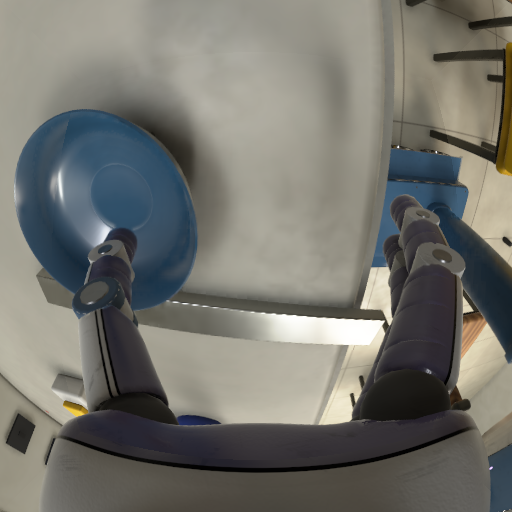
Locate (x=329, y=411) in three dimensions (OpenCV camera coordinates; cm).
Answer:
(80.9, 171.2, 242.8)

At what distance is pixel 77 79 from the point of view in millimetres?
148

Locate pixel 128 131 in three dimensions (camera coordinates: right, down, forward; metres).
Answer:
(-0.094, -0.091, 0.160)

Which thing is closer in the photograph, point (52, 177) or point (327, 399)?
point (52, 177)

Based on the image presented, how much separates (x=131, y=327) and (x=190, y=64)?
18.3 cm

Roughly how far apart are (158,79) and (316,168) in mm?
145

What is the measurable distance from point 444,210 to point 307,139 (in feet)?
2.85

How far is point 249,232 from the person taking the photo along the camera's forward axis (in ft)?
0.76

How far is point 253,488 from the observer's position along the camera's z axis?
0.02 m

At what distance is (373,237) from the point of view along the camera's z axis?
0.894ft

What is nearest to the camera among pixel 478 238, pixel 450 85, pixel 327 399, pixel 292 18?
pixel 292 18

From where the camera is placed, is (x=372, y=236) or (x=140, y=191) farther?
(x=372, y=236)

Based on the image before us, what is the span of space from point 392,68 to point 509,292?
627 mm

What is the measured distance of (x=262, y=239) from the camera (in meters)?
0.24

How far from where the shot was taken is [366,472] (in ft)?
0.07

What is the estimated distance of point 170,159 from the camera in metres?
0.14

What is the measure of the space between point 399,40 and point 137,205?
3.865ft

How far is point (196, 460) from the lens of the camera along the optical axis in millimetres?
26

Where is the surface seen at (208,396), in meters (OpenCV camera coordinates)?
(-0.087, 0.257, 0.423)

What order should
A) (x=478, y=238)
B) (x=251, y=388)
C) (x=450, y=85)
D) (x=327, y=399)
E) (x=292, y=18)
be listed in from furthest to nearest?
(x=450, y=85) > (x=478, y=238) > (x=327, y=399) > (x=251, y=388) > (x=292, y=18)

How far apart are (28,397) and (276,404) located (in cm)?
104.2

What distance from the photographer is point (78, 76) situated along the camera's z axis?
5.77 inches

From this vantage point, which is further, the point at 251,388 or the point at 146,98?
the point at 251,388
